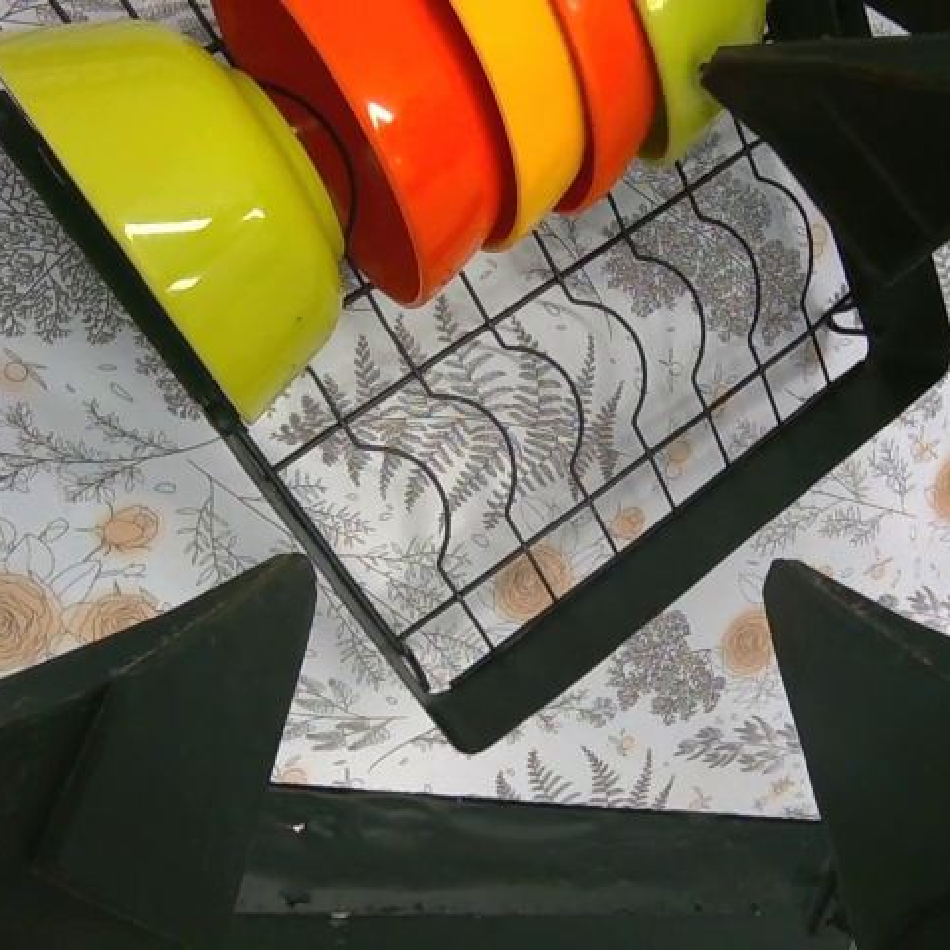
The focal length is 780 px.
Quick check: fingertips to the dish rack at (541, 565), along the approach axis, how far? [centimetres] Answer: 13 centimetres
